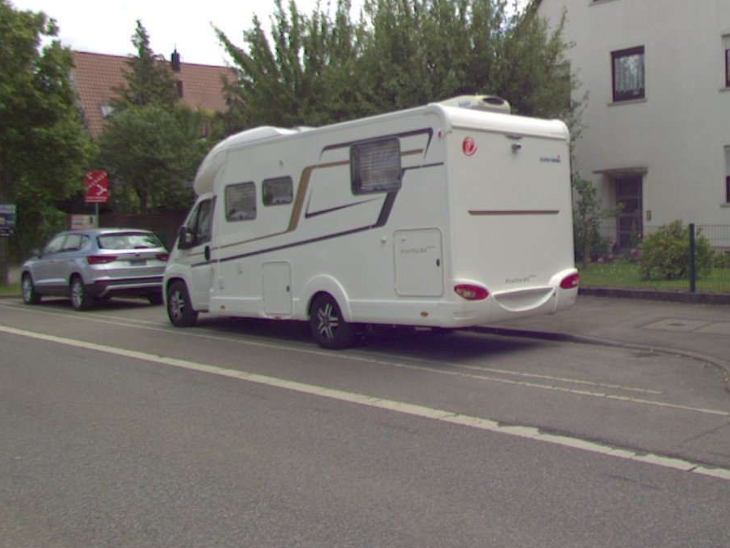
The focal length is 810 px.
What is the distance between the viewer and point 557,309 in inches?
384

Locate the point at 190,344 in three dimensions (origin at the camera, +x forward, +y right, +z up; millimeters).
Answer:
(11652, -2312, -914)

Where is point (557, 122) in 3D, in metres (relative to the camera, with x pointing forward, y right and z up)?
(10.02, 2.45, 1.87)

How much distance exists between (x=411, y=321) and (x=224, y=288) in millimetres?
3930

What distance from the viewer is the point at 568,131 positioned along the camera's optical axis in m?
10.0

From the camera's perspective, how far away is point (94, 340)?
496 inches

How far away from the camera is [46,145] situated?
2193cm

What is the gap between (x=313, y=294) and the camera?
34.7ft

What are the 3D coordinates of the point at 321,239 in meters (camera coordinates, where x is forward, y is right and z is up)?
(10.43, -0.52, 0.42)

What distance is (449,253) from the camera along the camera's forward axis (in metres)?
8.72

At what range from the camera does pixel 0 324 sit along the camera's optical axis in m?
15.2

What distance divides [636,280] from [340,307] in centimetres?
684

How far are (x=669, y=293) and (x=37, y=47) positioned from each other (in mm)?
16950

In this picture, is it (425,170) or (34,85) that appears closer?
(425,170)

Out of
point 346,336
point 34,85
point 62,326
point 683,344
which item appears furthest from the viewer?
point 34,85

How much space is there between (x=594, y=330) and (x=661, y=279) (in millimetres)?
5086

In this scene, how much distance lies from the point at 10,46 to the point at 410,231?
51.1 ft

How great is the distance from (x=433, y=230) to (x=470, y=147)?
38.9 inches

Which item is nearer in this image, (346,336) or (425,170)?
(425,170)

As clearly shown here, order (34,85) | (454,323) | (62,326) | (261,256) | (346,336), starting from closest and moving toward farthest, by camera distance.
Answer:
(454,323) < (346,336) < (261,256) < (62,326) < (34,85)

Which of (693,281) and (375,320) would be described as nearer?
(375,320)

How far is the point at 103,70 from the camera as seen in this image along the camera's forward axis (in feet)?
177

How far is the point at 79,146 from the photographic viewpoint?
22094mm
